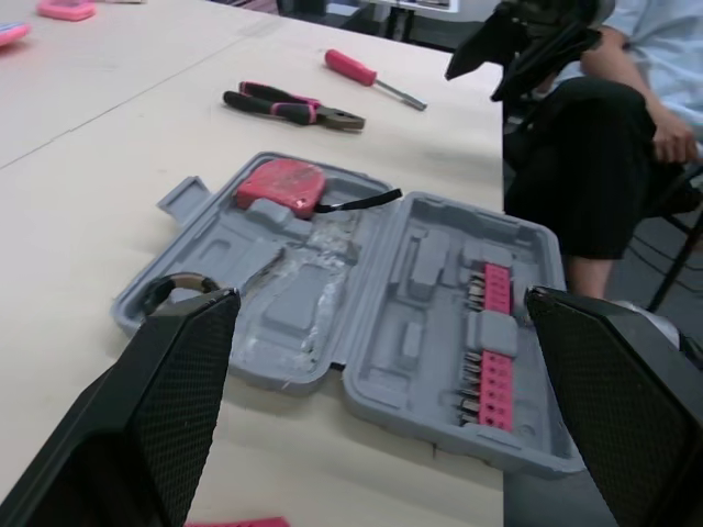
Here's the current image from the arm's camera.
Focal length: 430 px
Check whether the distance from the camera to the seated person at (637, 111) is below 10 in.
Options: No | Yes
No
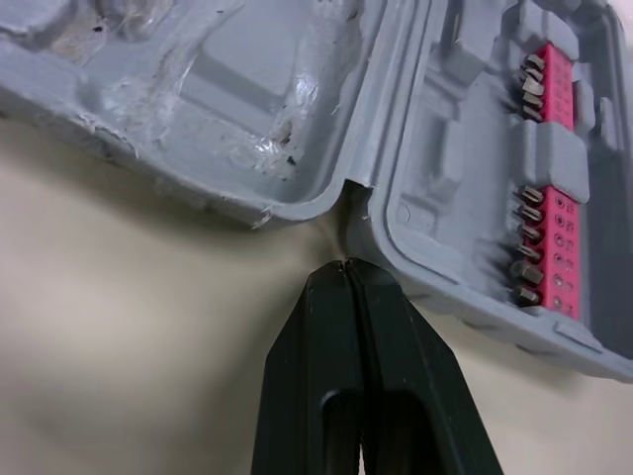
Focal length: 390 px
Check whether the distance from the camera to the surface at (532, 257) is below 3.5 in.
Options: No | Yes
No
